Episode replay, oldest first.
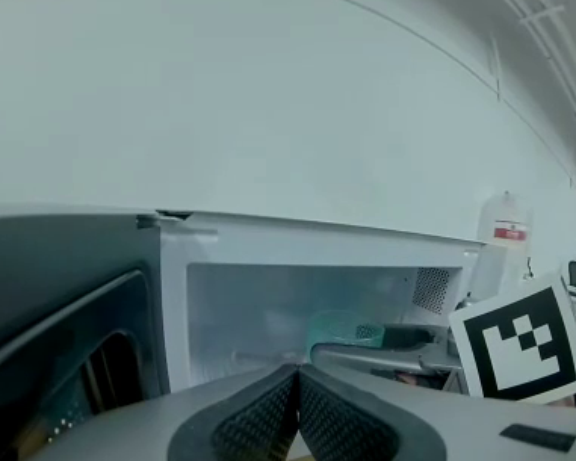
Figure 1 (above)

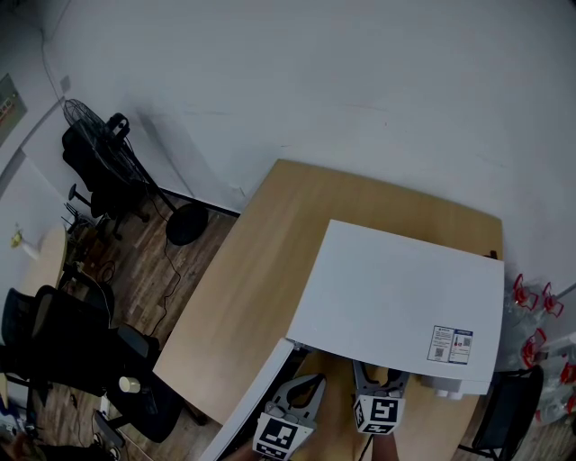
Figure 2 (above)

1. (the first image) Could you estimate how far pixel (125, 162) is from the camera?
Measured from the camera, pixel (125, 162) is 621 millimetres away.
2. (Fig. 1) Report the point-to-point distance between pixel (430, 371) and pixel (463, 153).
Going straight from pixel (430, 371) to pixel (463, 153) covers 1368 millimetres.
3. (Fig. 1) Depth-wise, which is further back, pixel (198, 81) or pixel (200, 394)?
Measured from the camera, the farther of pixel (198, 81) and pixel (200, 394) is pixel (198, 81).
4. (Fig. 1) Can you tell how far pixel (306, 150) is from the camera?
Pixel (306, 150) is at a depth of 787 millimetres.
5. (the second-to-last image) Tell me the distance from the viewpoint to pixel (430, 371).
Pixel (430, 371) sits 113 millimetres from the camera.
